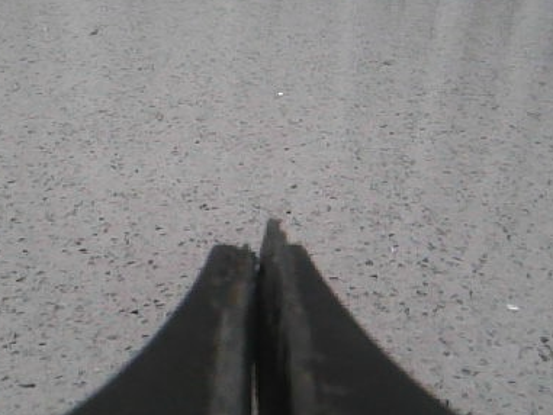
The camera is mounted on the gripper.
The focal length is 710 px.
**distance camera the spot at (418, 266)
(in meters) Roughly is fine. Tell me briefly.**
From the viewpoint of this photo, the spot at (418, 266) is 0.26 meters away.

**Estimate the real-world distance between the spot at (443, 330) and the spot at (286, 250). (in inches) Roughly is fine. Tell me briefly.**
As the crow flies, the spot at (443, 330) to the spot at (286, 250) is 5 inches.

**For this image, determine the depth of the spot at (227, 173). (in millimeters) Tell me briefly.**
From where the picture was taken, the spot at (227, 173) is about 302 millimeters away.

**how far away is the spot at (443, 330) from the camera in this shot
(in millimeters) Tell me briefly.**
In this image, the depth of the spot at (443, 330) is roughly 231 millimeters.

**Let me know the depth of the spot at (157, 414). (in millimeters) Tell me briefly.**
The range from the camera to the spot at (157, 414) is 71 millimeters.

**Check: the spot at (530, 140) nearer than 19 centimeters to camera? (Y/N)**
N

